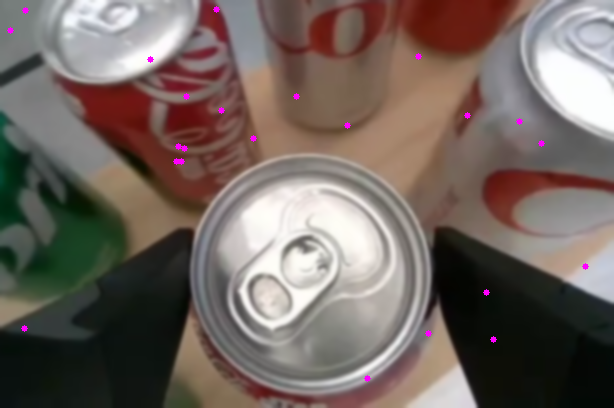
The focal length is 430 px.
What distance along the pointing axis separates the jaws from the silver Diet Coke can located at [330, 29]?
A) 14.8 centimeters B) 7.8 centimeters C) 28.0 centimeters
B)
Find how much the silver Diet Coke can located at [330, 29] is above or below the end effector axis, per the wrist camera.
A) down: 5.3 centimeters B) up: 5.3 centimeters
B)
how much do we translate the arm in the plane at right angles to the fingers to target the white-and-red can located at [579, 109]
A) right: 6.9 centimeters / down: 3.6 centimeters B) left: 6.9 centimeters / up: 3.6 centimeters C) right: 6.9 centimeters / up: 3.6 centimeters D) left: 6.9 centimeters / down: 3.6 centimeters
C)
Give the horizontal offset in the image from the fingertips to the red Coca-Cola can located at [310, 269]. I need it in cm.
right: 0.2 centimeters
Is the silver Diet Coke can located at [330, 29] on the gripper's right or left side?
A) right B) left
A)
